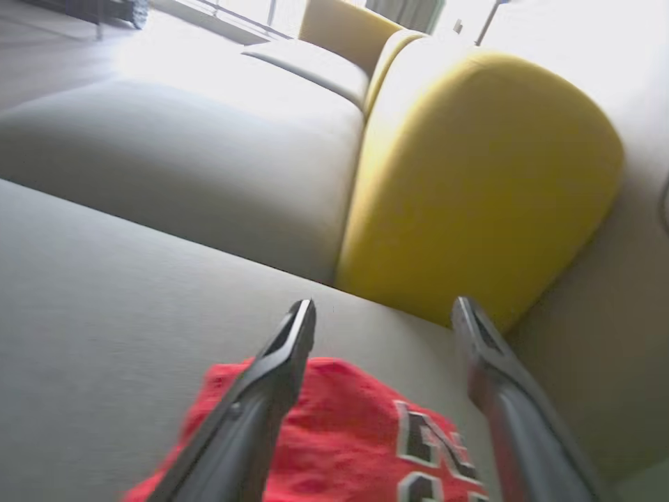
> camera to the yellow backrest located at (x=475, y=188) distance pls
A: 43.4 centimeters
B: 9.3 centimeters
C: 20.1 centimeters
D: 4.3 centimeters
A: 43.4 centimeters
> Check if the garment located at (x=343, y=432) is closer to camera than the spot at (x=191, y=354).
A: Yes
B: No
A: Yes
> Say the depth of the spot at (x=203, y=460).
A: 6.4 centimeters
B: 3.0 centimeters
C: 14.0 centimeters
A: 6.4 centimeters
